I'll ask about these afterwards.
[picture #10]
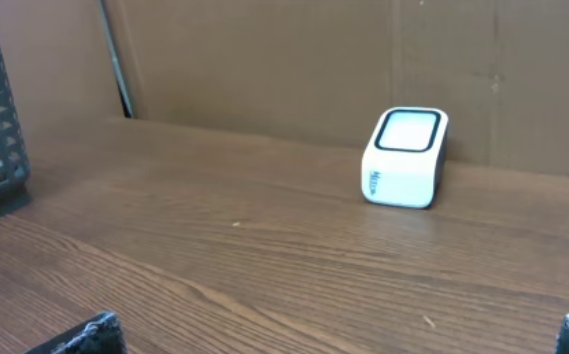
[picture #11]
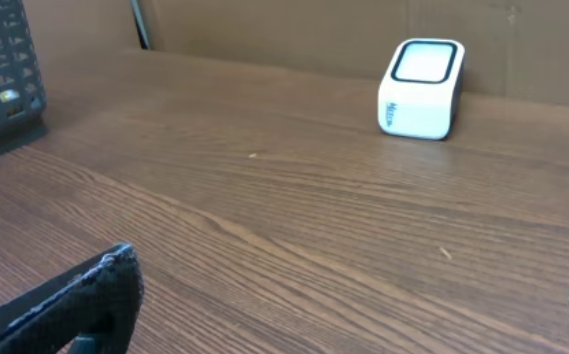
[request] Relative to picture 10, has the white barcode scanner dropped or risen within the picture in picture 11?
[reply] risen
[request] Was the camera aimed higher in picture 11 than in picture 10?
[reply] no
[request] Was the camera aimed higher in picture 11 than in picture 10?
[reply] no
